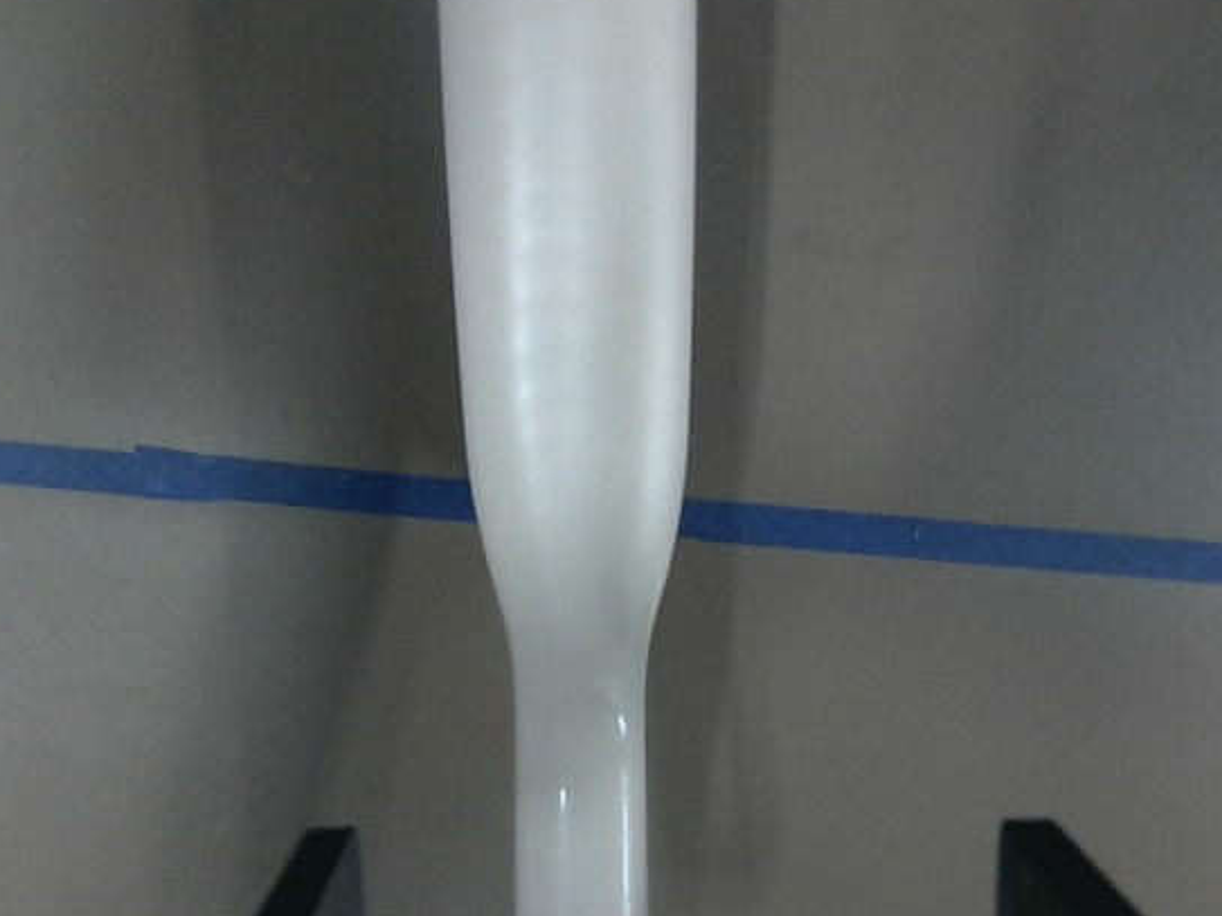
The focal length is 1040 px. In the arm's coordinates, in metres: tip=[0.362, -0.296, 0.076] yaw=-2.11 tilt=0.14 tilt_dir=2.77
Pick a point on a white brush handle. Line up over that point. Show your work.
White brush handle: at (565, 25)
Where the gripper would land: (665, 778)
Error right in the image ≈ -0.014 m
Error up in the image ≈ 0.122 m
Image right, in the arm's axes = (cos(yaw), sin(yaw)) = (cos(-2.11), sin(-2.11)) = (-0.513, -0.858)
Image up, in the arm's axes = (-sin(yaw), cos(yaw)) = (0.858, -0.513)
Move = error right × image right + error up × image up = -0.014 × (-0.513, -0.858) + 0.122 × (0.858, -0.513) = (0.112, -0.051) m
Target = tip + move = (0.362, -0.296) + (0.112, -0.051) = (0.474, -0.347) m
Distance to move = √(0.112² + (-0.051)²) = 0.123 m
Lined up already (within 0.02 m)? 0.123 ≥ 0.02, so no
